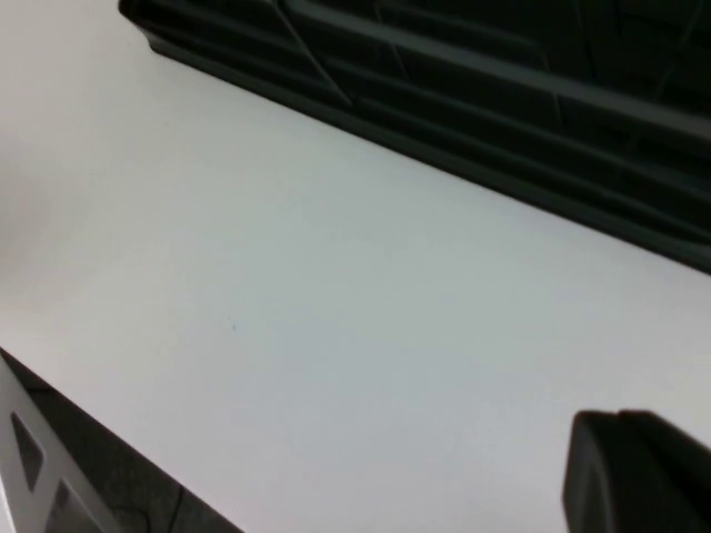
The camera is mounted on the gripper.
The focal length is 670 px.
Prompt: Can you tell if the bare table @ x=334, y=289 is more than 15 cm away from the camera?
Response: Yes.

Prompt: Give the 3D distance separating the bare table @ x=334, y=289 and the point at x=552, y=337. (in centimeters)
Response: ~11.7 cm.

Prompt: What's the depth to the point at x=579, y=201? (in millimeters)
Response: ~325 mm.

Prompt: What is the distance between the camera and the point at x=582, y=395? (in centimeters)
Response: ~31.6 cm.

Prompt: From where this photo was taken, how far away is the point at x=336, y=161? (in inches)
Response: ~15.1 in.

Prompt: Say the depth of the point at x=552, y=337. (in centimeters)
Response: ~32.6 cm.

